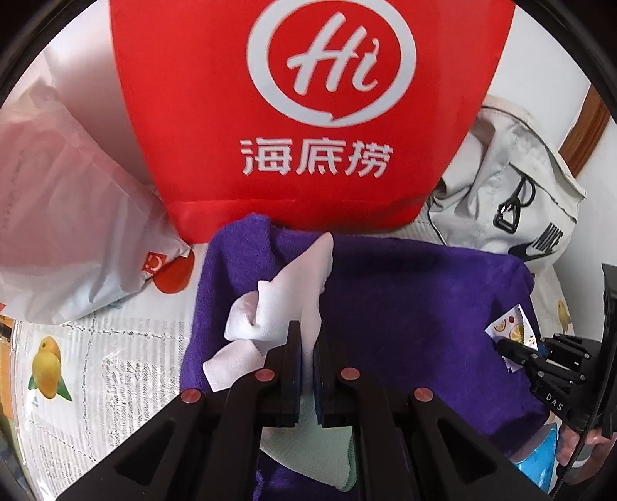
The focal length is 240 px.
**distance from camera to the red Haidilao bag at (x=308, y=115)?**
10.8 cm.

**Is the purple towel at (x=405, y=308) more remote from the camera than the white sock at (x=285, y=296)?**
Yep.

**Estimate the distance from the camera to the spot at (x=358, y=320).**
17.9 cm.

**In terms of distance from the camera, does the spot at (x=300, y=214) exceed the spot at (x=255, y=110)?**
Yep.

